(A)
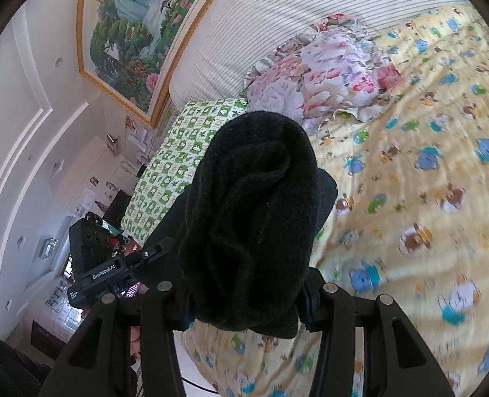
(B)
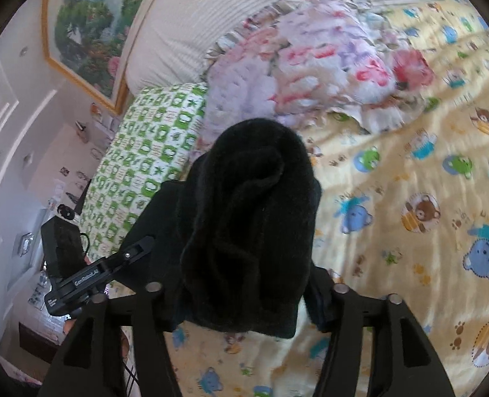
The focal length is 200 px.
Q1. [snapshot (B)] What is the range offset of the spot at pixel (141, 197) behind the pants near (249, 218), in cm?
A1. 33 centimeters

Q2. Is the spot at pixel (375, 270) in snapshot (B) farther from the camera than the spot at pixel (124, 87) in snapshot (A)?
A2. no

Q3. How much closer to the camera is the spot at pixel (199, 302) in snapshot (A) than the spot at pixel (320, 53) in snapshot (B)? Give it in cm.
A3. 10 centimeters

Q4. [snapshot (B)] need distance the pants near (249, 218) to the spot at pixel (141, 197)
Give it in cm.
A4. 41 centimeters

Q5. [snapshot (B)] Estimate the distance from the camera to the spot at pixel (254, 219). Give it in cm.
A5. 8 centimeters

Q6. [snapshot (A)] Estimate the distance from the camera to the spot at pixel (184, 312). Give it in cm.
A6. 7 centimeters

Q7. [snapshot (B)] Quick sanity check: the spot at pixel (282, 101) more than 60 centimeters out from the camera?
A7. no

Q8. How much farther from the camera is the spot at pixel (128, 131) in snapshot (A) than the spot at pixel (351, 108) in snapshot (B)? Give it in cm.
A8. 156 centimeters

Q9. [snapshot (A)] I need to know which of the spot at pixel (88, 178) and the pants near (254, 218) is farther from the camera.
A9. the spot at pixel (88, 178)

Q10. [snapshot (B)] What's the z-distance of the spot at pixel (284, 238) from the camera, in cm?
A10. 8 centimeters

